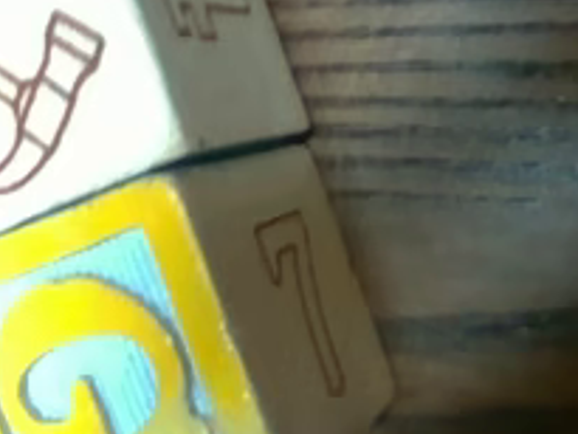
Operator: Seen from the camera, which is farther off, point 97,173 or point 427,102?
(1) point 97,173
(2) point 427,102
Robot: 2
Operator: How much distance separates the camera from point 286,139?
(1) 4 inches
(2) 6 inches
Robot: 1
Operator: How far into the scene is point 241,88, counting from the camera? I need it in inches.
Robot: 3 inches
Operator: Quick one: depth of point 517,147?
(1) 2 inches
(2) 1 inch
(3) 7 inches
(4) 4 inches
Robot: 4
